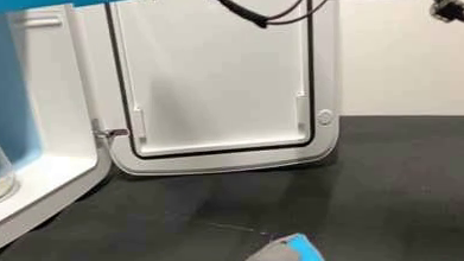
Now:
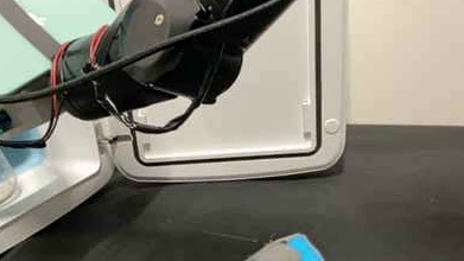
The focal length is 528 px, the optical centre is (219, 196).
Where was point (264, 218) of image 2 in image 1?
[260, 209]
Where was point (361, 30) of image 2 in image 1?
[353, 22]
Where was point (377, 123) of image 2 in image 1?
[371, 115]
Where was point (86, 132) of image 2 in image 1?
[83, 127]
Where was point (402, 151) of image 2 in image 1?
[395, 141]
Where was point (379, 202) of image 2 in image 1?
[372, 191]
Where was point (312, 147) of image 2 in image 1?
[306, 138]
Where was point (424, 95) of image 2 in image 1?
[416, 86]
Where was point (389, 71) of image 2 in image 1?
[381, 63]
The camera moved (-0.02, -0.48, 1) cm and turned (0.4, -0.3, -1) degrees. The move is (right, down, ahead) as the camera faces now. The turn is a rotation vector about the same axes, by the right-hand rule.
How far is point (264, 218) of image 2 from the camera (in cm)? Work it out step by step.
In image 1: (260, 209)
Lens distortion: small
Corrected for the turn = (260, 209) rotated by (-0.4, 0.3, 1) degrees = (263, 213)
Disparity in y = 213 − 218 = -5 px, too small to triangulate
Estimated depth ≈ 52.4 cm
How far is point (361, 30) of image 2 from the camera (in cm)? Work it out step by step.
In image 1: (353, 22)
Lens distortion: small
Corrected for the turn = (353, 22) rotated by (-0.4, 0.3, 1) degrees = (359, 28)
Disparity in x = 359 − 361 = -2 px, too small to triangulate
Estimated depth ≈ 72.8 cm
